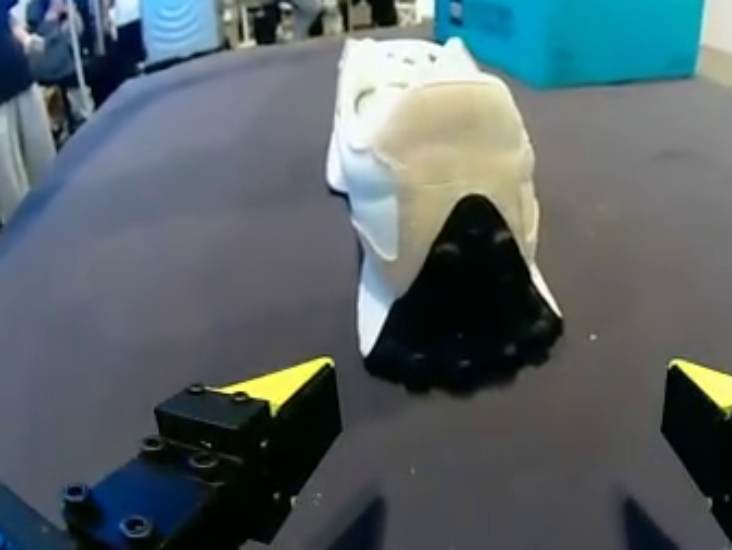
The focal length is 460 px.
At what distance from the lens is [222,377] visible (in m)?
0.211

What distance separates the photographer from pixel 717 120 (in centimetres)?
37.4

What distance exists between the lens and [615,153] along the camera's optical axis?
1.100 feet

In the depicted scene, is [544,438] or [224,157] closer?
[544,438]

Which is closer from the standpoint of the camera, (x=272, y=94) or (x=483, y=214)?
(x=483, y=214)

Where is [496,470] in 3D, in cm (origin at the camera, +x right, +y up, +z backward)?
(4.3, -7.4, -15.6)

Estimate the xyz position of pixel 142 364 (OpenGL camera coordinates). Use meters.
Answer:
(-0.123, -0.050, -0.223)

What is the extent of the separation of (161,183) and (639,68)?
1.955 feet

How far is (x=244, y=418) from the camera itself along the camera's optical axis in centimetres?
8.5

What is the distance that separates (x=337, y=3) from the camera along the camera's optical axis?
14.541ft

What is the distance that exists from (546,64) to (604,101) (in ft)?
0.273

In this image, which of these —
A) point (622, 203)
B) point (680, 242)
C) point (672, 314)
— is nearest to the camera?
point (672, 314)

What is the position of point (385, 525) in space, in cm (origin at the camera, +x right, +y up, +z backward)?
(0.1, -8.9, -14.7)

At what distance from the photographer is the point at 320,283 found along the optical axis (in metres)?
0.256

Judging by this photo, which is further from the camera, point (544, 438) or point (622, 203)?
point (622, 203)

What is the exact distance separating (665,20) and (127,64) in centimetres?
385.8

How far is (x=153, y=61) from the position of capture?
9.568ft

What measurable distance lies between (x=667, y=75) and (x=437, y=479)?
639 millimetres

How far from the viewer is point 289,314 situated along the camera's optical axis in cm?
24.0

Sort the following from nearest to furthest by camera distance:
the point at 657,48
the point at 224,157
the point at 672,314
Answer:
the point at 672,314 → the point at 224,157 → the point at 657,48

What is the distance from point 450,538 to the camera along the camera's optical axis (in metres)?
0.139

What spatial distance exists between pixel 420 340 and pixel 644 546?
117 mm

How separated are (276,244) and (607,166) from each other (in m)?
0.258
